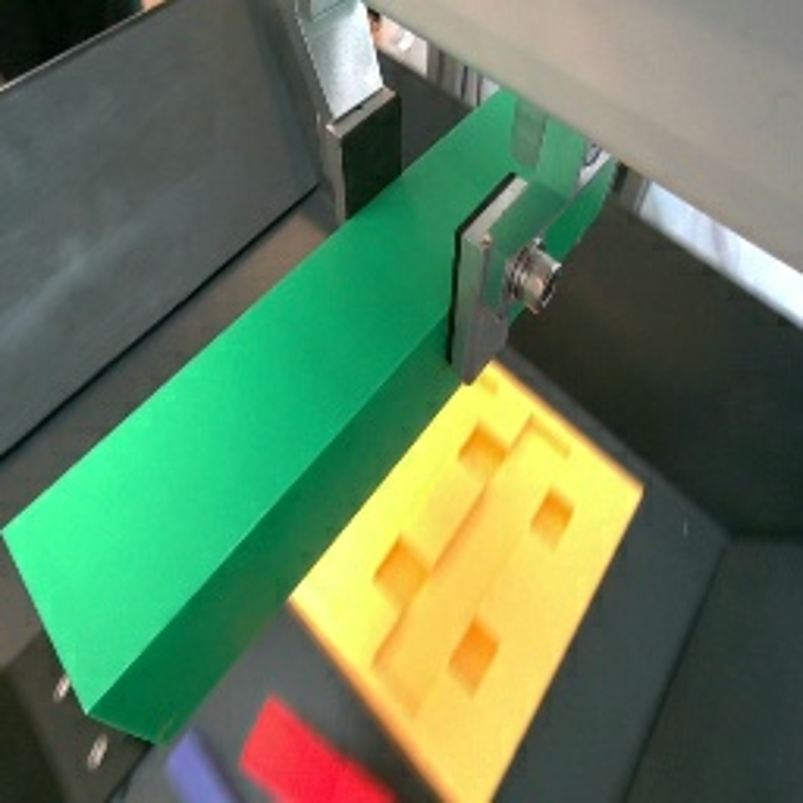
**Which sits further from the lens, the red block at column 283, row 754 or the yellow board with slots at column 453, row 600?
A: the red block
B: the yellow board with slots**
B

